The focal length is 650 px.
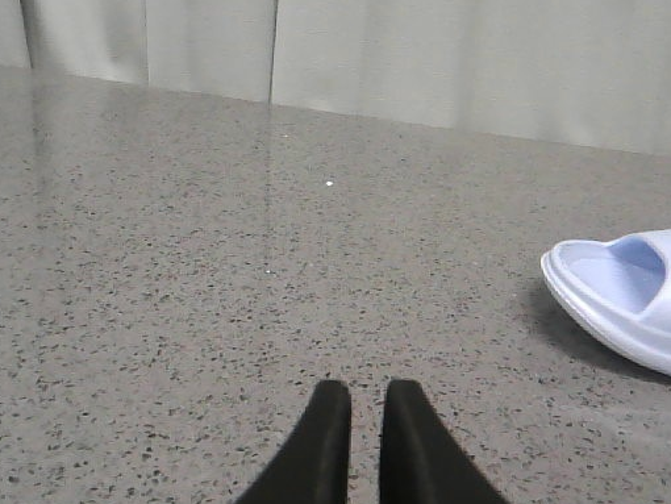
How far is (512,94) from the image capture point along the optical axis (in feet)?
1.97

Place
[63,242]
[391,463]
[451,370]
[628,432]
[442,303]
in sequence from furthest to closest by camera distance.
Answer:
1. [63,242]
2. [442,303]
3. [451,370]
4. [628,432]
5. [391,463]

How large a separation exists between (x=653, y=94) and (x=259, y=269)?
438 millimetres

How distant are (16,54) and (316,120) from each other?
1.006 ft

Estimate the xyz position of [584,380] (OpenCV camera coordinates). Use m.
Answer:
(0.105, 0.054, 0.271)

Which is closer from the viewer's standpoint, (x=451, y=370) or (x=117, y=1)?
(x=451, y=370)

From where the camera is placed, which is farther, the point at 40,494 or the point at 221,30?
the point at 221,30

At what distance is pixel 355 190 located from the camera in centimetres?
44.5

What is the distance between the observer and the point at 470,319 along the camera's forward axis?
306 millimetres

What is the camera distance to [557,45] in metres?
0.58

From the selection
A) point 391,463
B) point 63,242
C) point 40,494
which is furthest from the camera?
point 63,242

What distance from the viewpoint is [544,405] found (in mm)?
253

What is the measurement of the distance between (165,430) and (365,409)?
0.07m

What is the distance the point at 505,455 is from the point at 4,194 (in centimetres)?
31.5

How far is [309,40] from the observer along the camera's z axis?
1.957ft

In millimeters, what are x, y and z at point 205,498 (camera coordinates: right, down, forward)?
(-39, 75, 202)

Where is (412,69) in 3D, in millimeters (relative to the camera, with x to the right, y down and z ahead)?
(72, -170, 598)

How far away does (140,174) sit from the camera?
1.422 ft

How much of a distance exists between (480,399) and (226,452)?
9.9 cm

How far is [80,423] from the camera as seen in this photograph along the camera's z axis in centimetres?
22.6

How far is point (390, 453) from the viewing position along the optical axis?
101mm

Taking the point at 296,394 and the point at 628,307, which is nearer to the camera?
the point at 296,394

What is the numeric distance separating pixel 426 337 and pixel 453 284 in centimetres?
5.4
